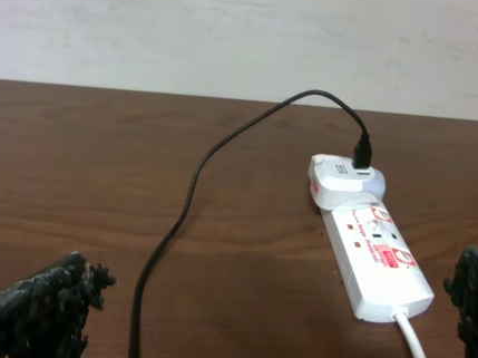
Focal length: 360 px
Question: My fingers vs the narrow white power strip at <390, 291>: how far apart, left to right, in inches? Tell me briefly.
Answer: It comes to 3.8 in to the right.

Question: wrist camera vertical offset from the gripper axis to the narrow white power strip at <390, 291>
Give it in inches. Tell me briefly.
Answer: Moving 5.5 in down aligns it.

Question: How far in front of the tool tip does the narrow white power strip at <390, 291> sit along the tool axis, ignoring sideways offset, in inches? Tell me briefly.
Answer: Estimated 5.4 in.

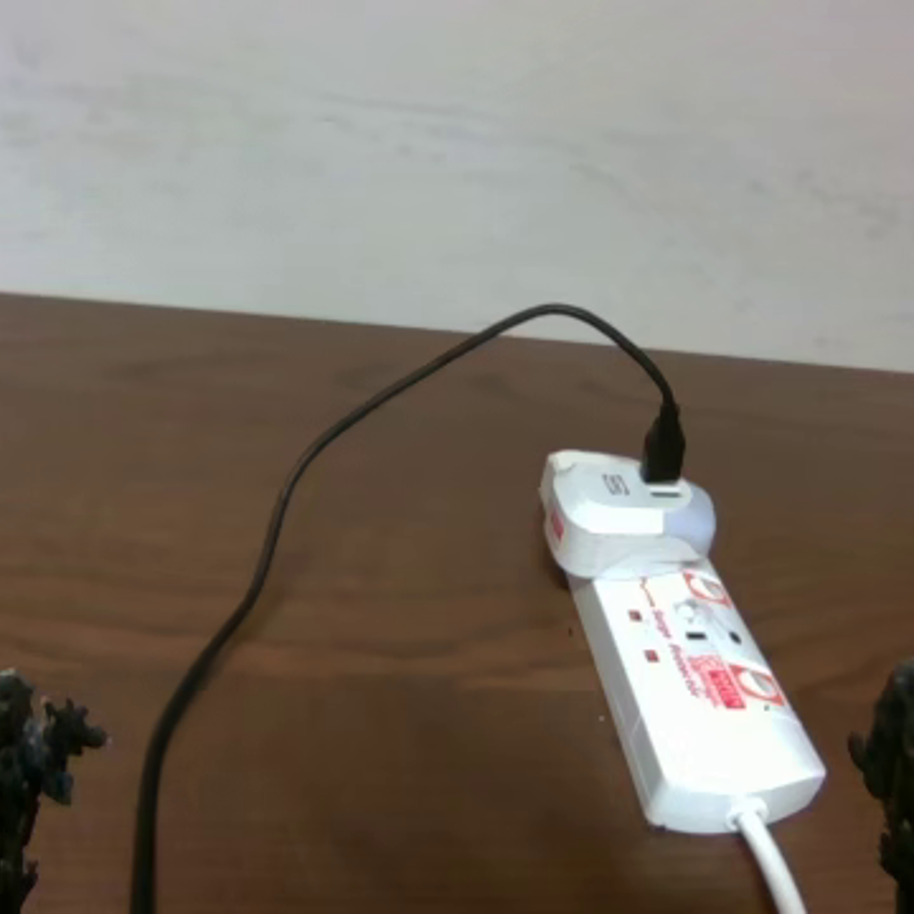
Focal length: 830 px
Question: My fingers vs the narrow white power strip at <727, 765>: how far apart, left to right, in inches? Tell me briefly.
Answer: It comes to 3.7 in to the right.

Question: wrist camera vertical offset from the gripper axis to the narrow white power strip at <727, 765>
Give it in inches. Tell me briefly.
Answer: Moving 5.4 in down aligns it.

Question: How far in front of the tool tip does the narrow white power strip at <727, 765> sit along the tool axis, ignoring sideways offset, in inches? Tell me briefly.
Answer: Estimated 5.3 in.

